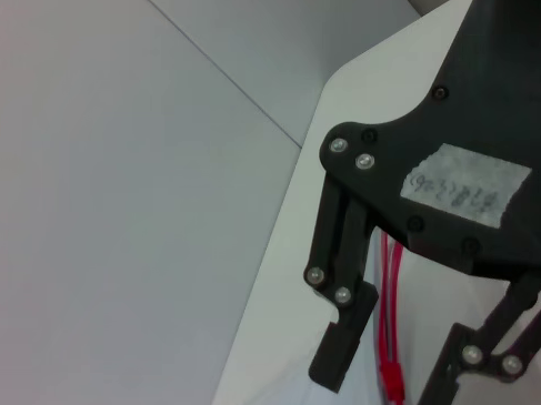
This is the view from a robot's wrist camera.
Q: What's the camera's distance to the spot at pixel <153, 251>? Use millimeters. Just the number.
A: 629
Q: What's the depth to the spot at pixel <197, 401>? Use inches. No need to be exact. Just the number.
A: 24
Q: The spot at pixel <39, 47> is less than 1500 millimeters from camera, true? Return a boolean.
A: true
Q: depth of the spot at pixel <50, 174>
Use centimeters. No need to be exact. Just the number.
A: 58
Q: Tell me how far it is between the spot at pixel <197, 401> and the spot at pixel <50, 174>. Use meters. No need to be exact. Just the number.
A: 0.24
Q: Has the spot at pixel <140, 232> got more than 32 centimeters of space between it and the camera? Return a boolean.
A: true
